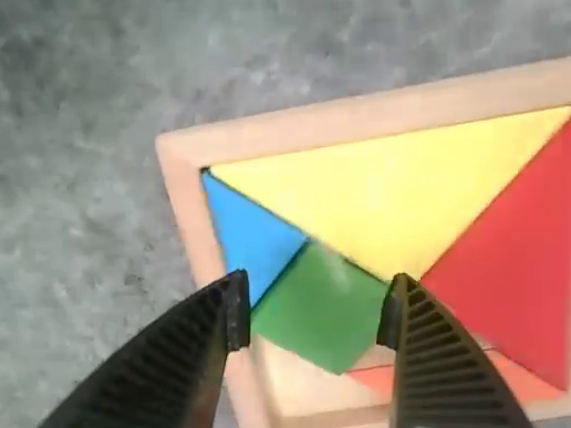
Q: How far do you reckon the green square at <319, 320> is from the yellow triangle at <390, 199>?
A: Roughly 4.4 cm.
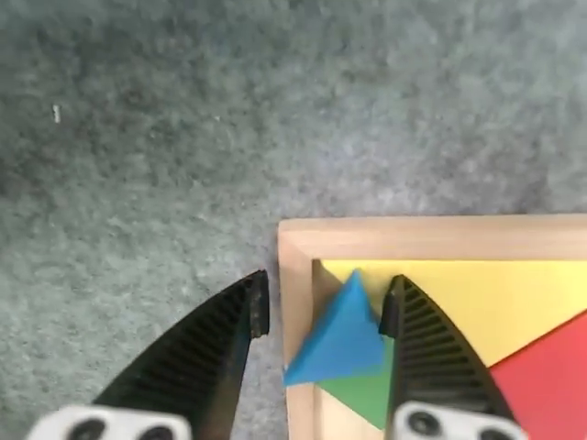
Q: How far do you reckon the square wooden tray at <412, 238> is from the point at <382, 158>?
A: Roughly 2.4 cm.
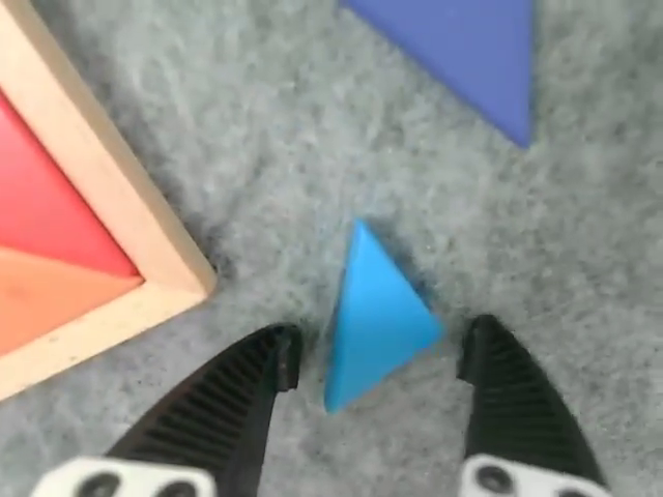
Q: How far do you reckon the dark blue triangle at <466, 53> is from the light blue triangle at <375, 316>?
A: Roughly 5.6 cm.
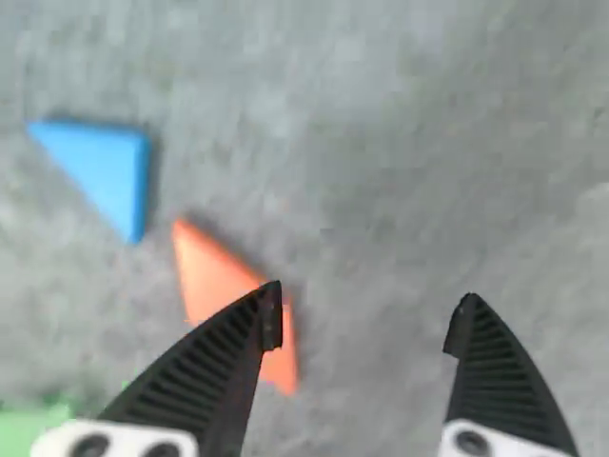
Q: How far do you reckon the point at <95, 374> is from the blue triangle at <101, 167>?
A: Roughly 7.9 cm.
